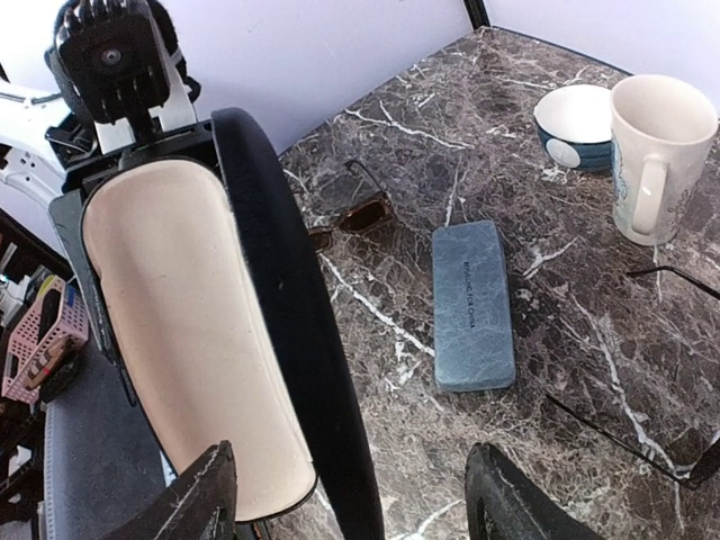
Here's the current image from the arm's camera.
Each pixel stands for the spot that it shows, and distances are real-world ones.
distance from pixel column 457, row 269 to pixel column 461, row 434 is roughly 147 mm
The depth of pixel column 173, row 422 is 129 mm.
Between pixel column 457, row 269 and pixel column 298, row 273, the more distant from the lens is pixel column 457, row 269.
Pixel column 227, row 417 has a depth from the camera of 136 mm.
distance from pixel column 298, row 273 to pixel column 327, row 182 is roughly 498 mm
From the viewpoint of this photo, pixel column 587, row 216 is 343 mm away.
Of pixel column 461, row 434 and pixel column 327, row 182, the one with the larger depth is pixel column 327, row 182.
